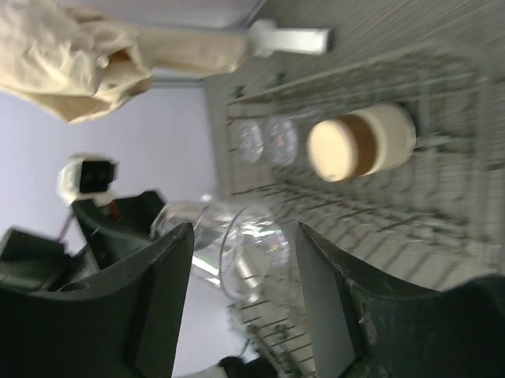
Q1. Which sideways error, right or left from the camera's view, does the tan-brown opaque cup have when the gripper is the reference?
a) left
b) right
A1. b)

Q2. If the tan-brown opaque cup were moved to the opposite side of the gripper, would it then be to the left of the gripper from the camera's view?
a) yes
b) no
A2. a)

